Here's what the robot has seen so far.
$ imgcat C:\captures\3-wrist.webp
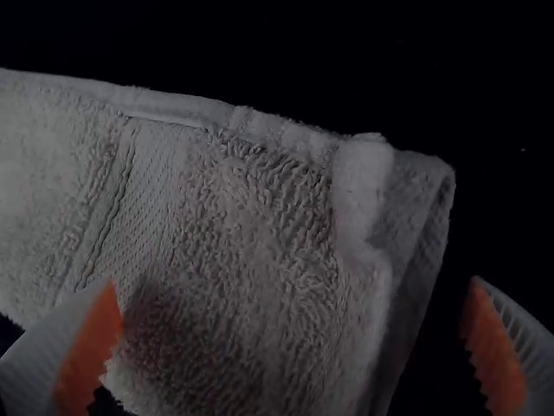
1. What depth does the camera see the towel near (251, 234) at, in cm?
Approximately 12.9cm
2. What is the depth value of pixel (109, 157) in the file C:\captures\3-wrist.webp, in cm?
Approximately 15.0cm
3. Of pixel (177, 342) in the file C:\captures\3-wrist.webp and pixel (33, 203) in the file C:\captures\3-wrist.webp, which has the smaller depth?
Pixel (177, 342) in the file C:\captures\3-wrist.webp
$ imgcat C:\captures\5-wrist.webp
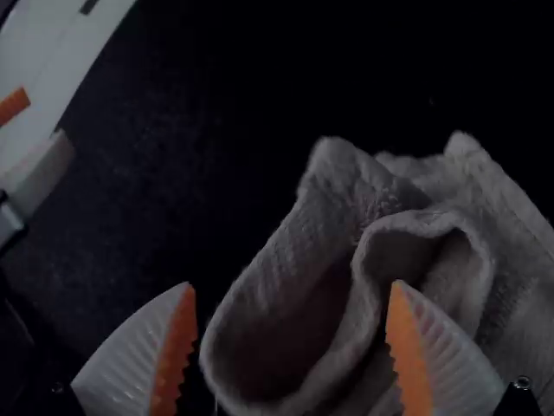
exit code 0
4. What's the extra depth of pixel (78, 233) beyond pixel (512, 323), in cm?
Approximately 16.7cm
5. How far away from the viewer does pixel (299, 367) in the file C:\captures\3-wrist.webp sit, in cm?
Approximately 11.6cm
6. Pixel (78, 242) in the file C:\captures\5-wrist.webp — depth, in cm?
Approximately 31.4cm
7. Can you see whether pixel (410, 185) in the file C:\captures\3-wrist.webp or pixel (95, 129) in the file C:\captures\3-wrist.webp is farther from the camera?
Pixel (95, 129) in the file C:\captures\3-wrist.webp
